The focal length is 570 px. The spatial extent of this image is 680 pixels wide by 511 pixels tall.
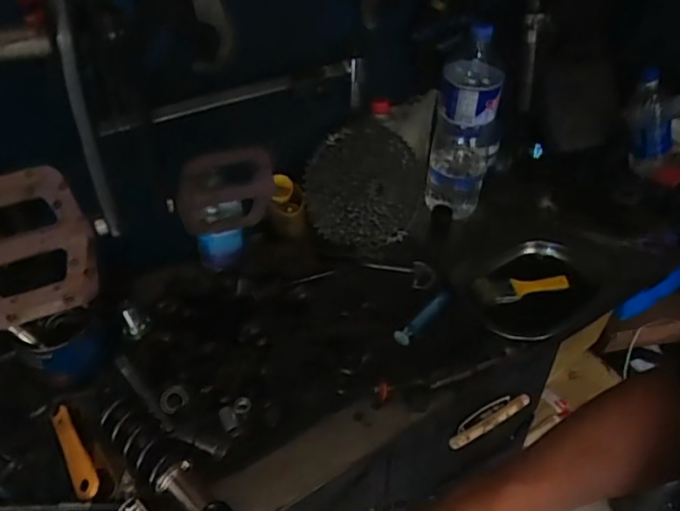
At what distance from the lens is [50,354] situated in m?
0.666

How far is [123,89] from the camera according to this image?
0.696 meters

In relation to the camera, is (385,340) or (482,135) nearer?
(385,340)

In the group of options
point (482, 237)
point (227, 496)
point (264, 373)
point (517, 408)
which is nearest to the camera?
point (227, 496)

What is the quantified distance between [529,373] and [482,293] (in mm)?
127

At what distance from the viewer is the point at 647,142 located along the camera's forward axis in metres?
0.926

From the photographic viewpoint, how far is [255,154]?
22.36 inches

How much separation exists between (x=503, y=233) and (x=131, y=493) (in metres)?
0.659

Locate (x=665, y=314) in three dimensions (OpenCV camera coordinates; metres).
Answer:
(0.663, 0.120, 1.167)

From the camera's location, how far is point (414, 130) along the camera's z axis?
3.385ft

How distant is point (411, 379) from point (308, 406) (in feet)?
0.445

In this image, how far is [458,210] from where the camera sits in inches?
38.28

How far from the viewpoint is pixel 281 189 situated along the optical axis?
2.883ft

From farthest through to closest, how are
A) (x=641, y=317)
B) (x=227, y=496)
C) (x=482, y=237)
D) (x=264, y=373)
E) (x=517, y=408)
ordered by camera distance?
(x=641, y=317)
(x=482, y=237)
(x=517, y=408)
(x=264, y=373)
(x=227, y=496)

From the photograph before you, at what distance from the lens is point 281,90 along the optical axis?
801 millimetres

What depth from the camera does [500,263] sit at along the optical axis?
2.863ft

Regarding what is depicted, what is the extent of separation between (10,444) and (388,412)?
42.6 centimetres

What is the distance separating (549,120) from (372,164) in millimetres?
365

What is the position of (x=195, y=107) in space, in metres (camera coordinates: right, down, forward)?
(-0.191, -0.196, 0.757)

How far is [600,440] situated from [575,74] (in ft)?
2.671

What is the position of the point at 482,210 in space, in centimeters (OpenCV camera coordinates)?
(24.1, -7.6, 96.5)

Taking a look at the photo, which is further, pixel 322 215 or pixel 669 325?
pixel 669 325

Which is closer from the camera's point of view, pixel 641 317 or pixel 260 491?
pixel 260 491
